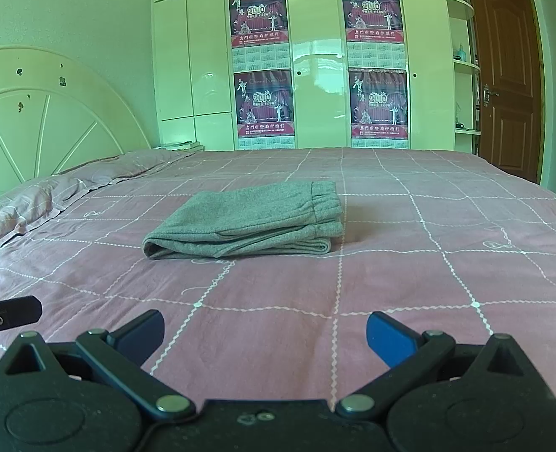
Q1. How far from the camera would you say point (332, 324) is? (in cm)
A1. 29.2 cm

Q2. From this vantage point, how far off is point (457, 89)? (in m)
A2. 2.040 m

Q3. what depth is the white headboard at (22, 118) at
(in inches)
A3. 36.6 in

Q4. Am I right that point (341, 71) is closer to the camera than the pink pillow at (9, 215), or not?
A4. no

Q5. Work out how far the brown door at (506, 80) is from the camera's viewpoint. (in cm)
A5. 193.1 cm

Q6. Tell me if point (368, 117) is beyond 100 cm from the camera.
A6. yes

